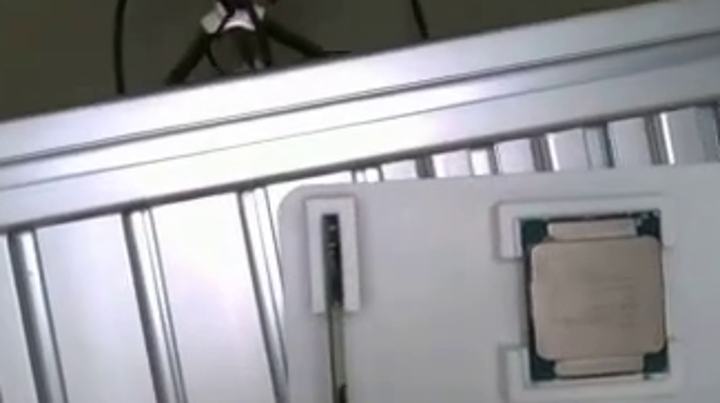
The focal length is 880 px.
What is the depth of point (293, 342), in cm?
29.1
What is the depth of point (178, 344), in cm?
29.6
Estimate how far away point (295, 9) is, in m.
1.146
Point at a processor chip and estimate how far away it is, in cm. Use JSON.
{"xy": [597, 304], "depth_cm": 27.6}
